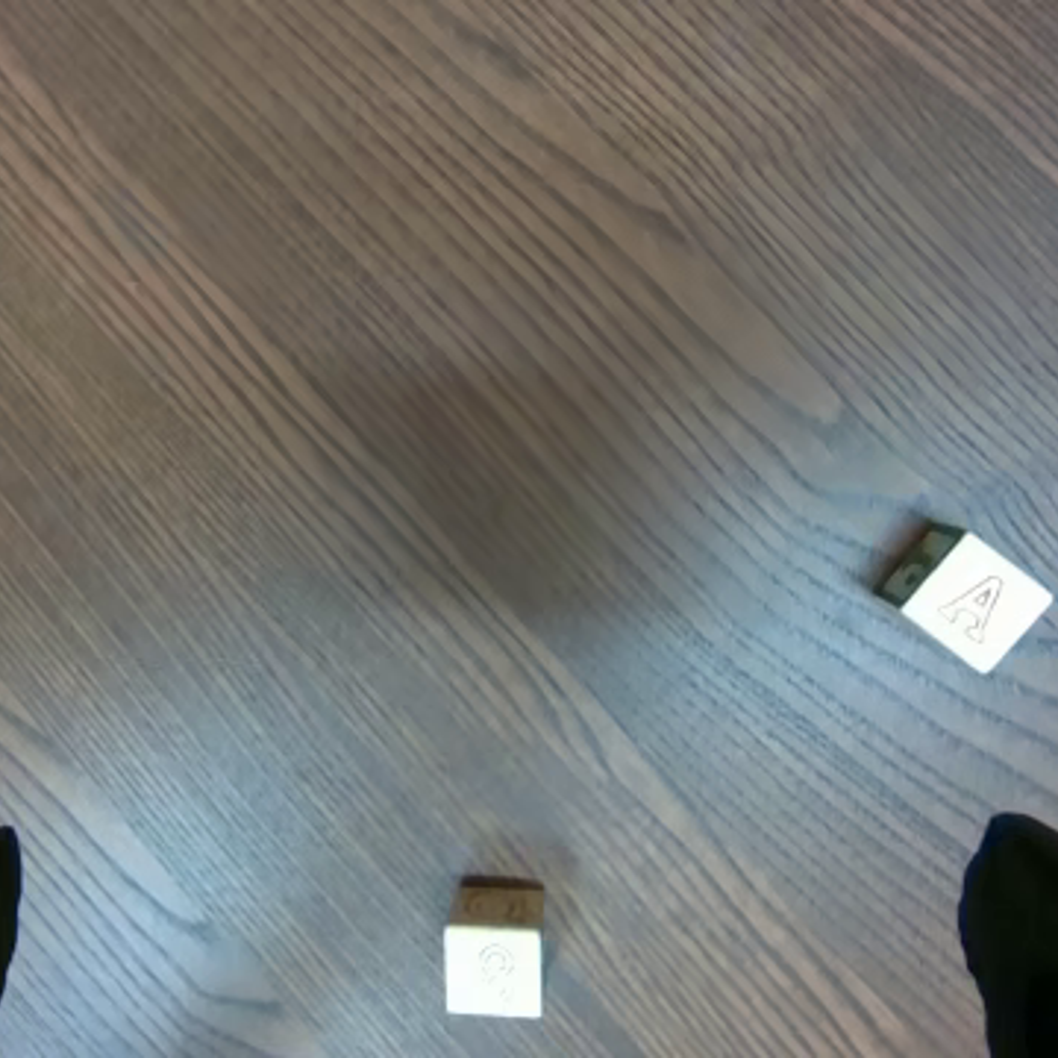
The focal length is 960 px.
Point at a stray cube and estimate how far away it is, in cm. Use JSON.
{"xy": [492, 936], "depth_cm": 30.1}
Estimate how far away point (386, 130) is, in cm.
31.1
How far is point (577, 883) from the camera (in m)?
0.324
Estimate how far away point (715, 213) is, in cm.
29.8
